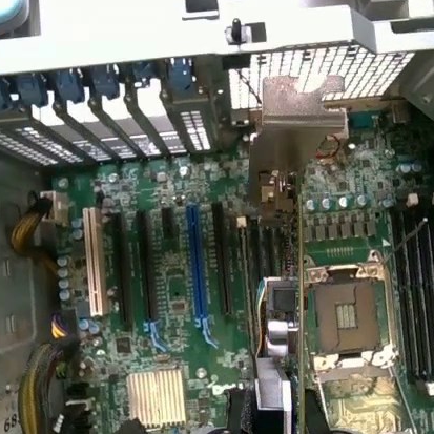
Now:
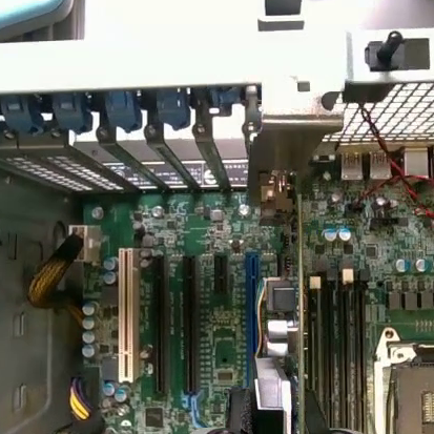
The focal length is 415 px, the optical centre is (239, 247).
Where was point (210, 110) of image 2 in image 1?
[135, 84]
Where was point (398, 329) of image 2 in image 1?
[313, 256]
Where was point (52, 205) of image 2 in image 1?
[25, 176]
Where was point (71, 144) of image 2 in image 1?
[35, 117]
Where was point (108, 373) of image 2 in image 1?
[82, 312]
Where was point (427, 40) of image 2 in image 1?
[263, 23]
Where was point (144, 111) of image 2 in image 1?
[86, 88]
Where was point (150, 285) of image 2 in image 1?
[112, 238]
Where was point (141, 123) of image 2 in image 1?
[84, 97]
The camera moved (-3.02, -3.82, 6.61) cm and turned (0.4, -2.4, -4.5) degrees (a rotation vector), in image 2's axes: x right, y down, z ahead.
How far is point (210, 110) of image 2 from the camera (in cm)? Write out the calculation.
Match in image 1: (135, 84)
Lens distortion: small
Corrected for the turn = (135, 84) rotated by (-0.4, 2.4, 4.5) degrees = (166, 82)
Disparity in x = 166 - 210 = -44 px
Pixels from centre = 166 - 239 = -73 px
Depth = (focal length * move right - pixels from centre * move ahead) / disparity = (415 * (-3.02) - (-73) * 6.61) / (-44) = (-1253.3 - (-482.53)) / (-44) = -770.77 / (-44) = 17.5 cm
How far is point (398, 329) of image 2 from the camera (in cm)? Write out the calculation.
Match in image 1: (313, 256)
Lens distortion: small
Corrected for the turn = (313, 256) rotated by (-0.4, 2.4, 4.5) degrees = (330, 265)
Disparity in x = 330 - 398 = -68 px
Pixels from centre = 330 - 239 = 91 px
Depth = (focal length * move right - pixels from centre * move ahead) / disparity = (415 * (-3.02) - 91 * 6.61) / (-68) = (-1253.3 - 601.51) / (-68) = -1854.81 / (-68) = 27.3 cm
